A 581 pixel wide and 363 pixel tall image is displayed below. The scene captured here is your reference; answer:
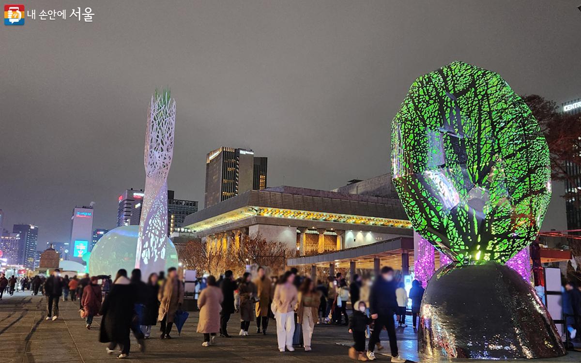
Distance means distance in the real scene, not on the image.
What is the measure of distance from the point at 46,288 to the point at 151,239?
456 centimetres

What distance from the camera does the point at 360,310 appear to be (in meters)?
9.07

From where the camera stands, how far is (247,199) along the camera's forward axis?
247 ft

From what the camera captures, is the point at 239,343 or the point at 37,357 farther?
the point at 239,343

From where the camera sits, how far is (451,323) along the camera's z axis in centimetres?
871

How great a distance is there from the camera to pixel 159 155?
17438 millimetres

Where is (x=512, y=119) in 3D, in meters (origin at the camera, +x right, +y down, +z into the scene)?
(4.25, -1.19, 9.64)

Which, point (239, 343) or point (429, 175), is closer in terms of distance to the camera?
point (429, 175)

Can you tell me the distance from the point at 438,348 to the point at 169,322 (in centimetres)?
632

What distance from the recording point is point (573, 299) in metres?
12.1

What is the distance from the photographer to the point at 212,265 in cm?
6544

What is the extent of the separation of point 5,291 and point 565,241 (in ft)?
212

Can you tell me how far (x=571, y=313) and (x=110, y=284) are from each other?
1048 cm

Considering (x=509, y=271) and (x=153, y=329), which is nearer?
(x=509, y=271)

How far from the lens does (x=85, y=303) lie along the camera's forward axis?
13.6m

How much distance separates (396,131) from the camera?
10672 millimetres

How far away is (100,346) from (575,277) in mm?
23476

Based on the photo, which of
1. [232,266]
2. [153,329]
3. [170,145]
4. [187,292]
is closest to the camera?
[187,292]

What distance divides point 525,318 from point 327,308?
11.7 metres

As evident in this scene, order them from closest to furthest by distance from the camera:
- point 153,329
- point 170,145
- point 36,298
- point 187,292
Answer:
point 187,292, point 153,329, point 170,145, point 36,298

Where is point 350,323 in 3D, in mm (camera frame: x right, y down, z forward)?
(1131, 2666, 9469)

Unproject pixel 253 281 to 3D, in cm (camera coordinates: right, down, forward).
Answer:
(-74, 201, 1013)

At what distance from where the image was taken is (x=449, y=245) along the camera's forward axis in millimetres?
9641
